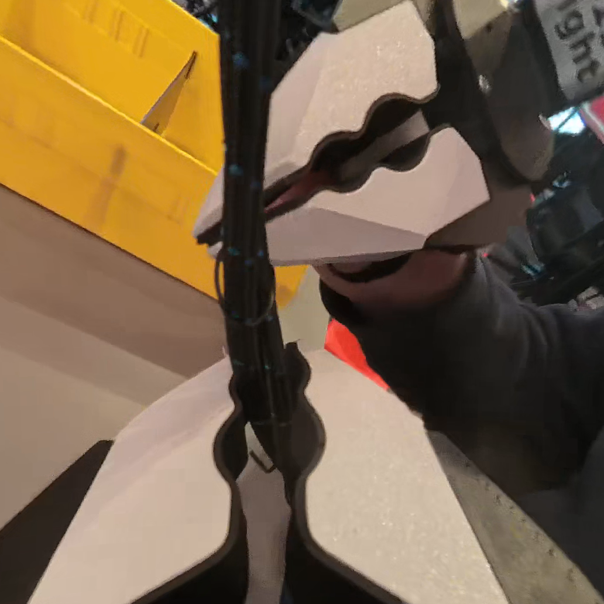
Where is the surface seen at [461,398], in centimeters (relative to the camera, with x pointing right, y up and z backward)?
(12.0, -7.9, -36.1)

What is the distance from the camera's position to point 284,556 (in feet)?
0.902

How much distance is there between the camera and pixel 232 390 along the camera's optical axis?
105 mm

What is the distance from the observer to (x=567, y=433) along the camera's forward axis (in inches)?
14.81

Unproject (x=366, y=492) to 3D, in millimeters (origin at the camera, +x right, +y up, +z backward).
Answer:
(11, -33, -76)

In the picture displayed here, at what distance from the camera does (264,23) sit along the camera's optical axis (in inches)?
2.85

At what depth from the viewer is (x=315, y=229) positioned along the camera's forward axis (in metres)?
0.120

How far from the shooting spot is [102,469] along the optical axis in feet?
0.258

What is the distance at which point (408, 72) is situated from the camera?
15.3 centimetres

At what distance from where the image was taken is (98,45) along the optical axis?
46.6 centimetres

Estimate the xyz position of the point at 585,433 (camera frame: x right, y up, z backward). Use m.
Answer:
(0.219, -0.109, -0.370)

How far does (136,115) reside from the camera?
1.625 feet
